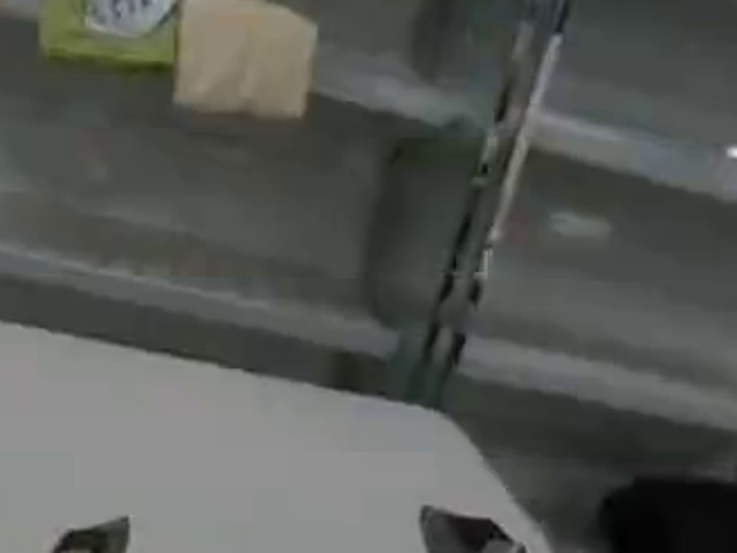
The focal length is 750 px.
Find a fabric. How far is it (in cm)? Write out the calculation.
Location: (246, 41)
Edge pixels: (181, 46), (310, 65)
Apparent size = √((310 − 181)² + (65 − 46)²) = 130 px
Actual size ≈ 18.4 cm
Distance from the camera = focal length × actual size / apparent size = 750 × 18.4 / 130 = 106.2 cm
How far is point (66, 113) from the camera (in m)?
1.414
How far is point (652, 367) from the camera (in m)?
1.445
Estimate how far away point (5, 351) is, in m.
0.558
